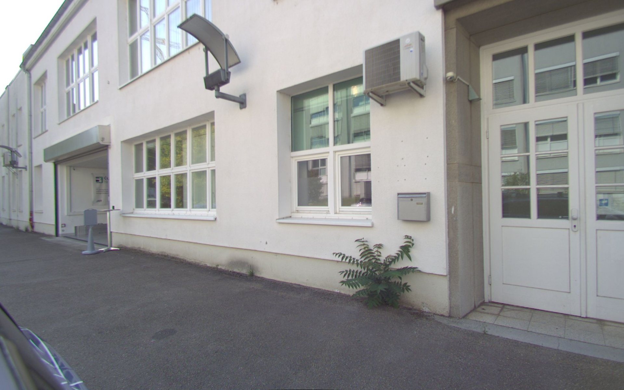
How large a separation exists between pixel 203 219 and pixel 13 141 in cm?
2143

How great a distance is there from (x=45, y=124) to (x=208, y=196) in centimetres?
1367

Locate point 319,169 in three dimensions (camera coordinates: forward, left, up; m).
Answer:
(7.28, -0.29, 0.52)

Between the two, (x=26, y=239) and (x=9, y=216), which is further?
(x=9, y=216)

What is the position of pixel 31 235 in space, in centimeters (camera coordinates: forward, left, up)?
(1580, 1342, -198)

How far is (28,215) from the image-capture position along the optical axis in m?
17.0

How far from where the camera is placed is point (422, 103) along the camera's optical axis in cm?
381

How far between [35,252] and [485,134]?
12.5 metres

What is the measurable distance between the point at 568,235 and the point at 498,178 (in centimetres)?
93

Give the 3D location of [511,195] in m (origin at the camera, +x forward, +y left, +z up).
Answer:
(4.03, -2.53, -0.02)

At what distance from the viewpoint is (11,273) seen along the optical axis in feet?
21.6

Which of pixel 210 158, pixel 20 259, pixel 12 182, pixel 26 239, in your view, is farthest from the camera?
pixel 12 182

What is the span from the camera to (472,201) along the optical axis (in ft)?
12.3

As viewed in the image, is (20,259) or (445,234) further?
(20,259)

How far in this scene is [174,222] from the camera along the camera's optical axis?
7.51 metres

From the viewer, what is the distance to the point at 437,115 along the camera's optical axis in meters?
3.69

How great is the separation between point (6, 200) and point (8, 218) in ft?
3.85

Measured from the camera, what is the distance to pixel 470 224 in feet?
12.1

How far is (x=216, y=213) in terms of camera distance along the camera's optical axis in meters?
6.46

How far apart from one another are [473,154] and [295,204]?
9.39 feet

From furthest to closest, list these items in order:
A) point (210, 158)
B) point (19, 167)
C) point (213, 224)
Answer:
1. point (19, 167)
2. point (210, 158)
3. point (213, 224)

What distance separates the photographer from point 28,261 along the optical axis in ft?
25.8

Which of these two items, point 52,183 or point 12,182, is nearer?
point 52,183
